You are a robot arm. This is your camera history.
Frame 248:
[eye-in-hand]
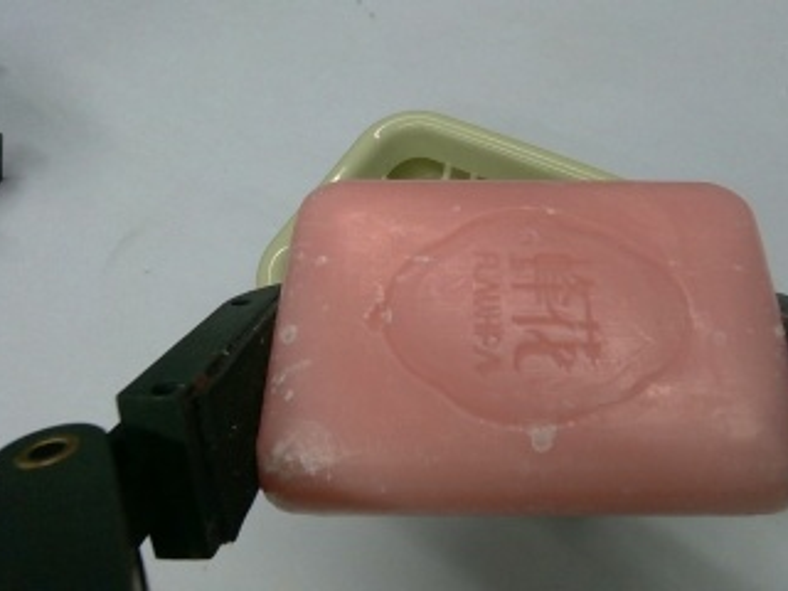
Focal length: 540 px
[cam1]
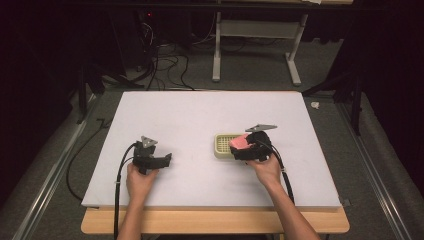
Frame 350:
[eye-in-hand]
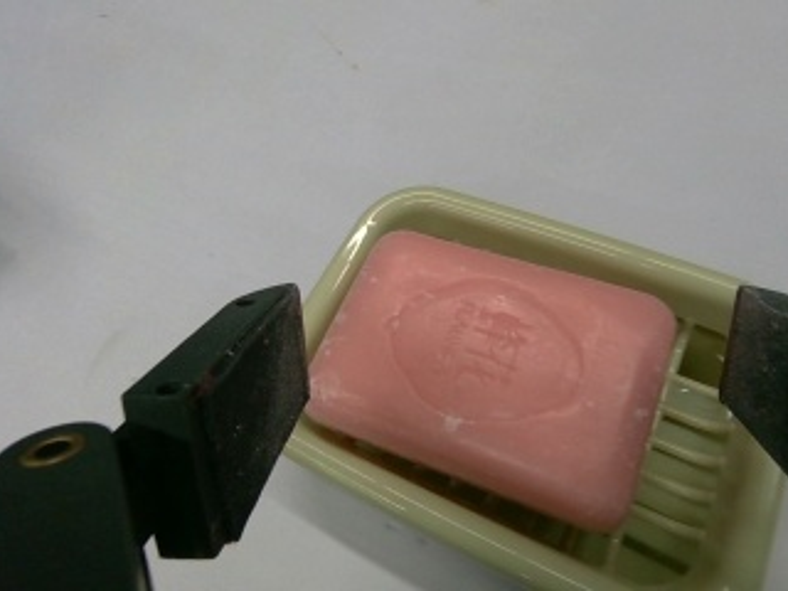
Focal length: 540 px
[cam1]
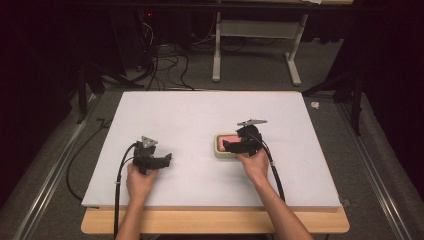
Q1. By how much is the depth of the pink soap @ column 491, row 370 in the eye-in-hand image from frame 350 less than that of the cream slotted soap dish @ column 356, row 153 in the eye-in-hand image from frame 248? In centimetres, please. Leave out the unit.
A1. 5.4

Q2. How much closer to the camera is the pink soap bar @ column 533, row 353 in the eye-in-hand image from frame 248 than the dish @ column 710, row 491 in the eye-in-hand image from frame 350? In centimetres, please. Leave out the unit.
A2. 4.6

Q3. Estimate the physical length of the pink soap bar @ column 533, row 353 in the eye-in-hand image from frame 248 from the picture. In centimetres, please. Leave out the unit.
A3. 7.3

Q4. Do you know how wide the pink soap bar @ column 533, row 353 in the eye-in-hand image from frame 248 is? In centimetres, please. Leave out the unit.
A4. 4.9

